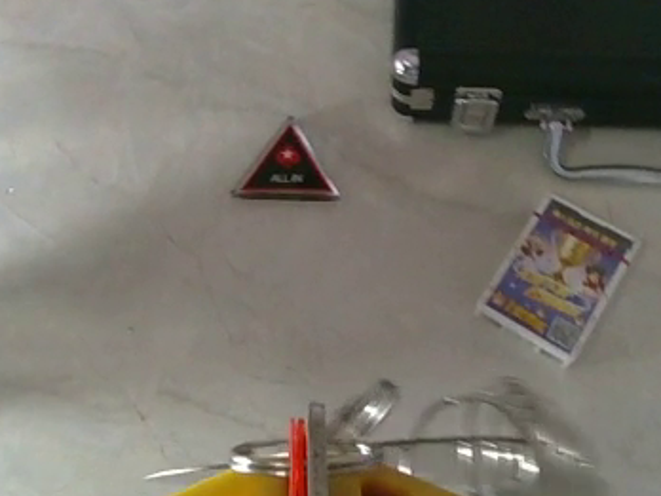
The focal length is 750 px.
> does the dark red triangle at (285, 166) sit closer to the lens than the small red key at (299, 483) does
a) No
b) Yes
a)
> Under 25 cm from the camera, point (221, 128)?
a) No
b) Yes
a)
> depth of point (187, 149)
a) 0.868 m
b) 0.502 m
b)
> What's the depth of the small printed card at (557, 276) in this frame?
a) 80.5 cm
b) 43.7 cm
b)
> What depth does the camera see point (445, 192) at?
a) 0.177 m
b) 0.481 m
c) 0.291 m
b)
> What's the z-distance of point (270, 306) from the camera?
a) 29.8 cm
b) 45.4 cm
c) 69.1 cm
b)
